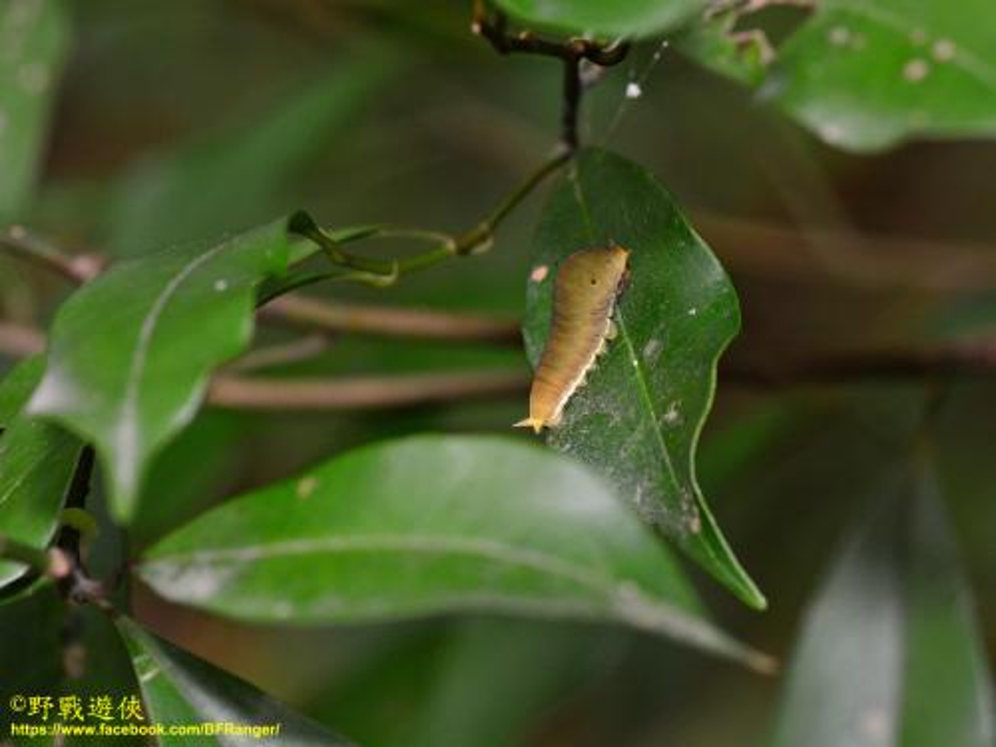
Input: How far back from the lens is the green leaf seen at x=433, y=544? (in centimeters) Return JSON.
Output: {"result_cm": 35.4}
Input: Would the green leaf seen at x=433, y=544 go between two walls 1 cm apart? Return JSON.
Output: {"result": false}
